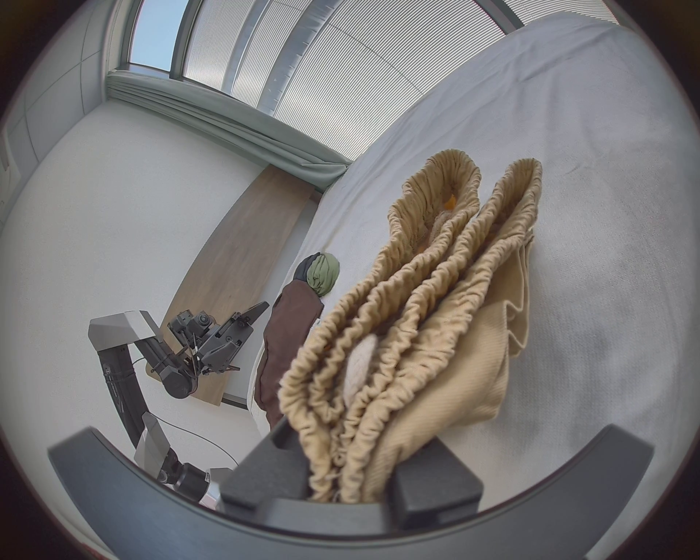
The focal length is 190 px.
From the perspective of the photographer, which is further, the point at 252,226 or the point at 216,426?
the point at 252,226

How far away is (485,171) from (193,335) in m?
0.53

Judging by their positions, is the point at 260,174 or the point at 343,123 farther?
the point at 260,174

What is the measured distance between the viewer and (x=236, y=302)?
2.813ft

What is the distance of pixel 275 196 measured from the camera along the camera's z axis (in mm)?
1149

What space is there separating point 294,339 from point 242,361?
576mm

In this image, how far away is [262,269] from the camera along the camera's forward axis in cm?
98.1

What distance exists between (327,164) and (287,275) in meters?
0.77

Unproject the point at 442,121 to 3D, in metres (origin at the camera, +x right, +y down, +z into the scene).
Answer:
(0.247, -0.420, 0.375)

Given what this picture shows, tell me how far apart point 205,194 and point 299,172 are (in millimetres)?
627

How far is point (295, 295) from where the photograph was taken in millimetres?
544

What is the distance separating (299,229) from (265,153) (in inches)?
22.67

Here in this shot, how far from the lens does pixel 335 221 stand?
2.279 feet

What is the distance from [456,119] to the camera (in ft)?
1.05

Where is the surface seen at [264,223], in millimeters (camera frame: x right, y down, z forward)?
(-513, -345, 1061)

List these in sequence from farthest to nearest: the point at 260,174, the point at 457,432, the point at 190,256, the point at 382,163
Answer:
the point at 260,174 → the point at 190,256 → the point at 382,163 → the point at 457,432

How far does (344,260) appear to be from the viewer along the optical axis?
18.85 inches

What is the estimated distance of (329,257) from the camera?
0.53 metres

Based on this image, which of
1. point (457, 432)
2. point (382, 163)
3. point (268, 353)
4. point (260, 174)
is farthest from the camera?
point (260, 174)

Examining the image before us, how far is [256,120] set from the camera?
0.89m

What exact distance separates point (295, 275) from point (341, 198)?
410 mm

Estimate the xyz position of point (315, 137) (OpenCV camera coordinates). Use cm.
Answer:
(-21.8, -94.3, 105.6)

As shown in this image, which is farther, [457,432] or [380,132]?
[380,132]
